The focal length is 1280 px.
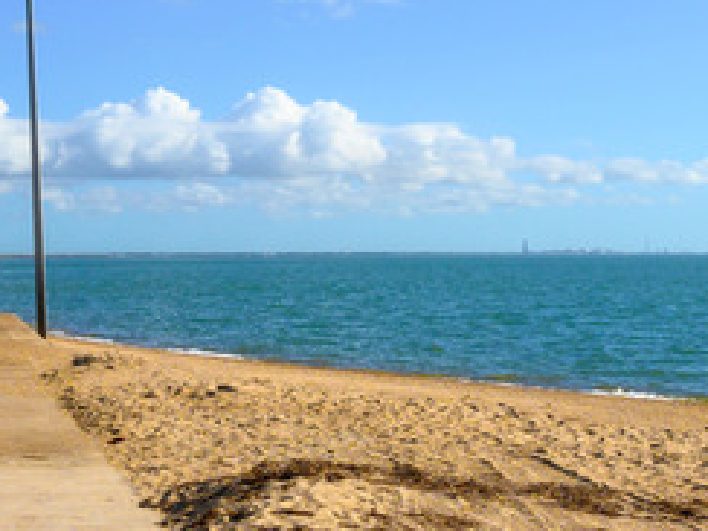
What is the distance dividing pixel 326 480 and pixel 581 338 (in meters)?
34.5

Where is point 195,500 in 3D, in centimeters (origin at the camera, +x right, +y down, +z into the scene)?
(-118, 175, 940)

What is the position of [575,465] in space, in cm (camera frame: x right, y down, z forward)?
(207, 189, 1223)

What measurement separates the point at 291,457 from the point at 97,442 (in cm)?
215

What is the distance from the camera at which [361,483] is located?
31.0 ft

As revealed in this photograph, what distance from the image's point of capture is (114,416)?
570 inches

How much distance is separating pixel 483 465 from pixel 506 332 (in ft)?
114

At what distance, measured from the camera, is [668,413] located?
20.8 meters

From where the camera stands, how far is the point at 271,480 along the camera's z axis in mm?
9361

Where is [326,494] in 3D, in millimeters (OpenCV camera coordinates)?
(-200, 1563, 8695)

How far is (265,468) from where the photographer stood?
399 inches

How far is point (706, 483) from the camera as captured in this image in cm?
1184

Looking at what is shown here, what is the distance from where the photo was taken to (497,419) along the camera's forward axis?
16.0 metres

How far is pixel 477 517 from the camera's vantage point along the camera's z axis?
876 cm

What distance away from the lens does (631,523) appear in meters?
9.05

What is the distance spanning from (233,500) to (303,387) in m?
11.0
